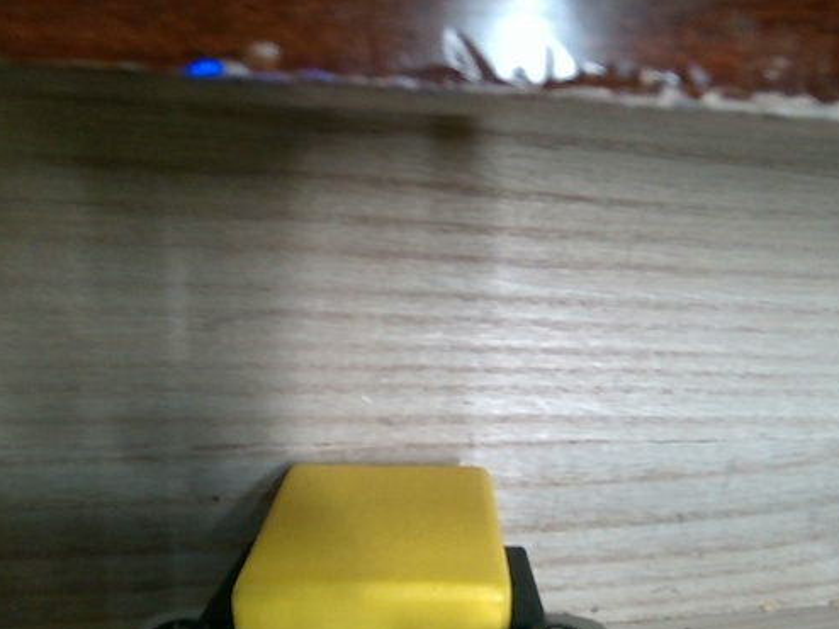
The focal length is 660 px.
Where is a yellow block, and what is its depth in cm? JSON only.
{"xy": [374, 595], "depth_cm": 11.6}
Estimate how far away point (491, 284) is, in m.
0.16
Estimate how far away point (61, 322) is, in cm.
14.6
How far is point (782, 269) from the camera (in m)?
0.17
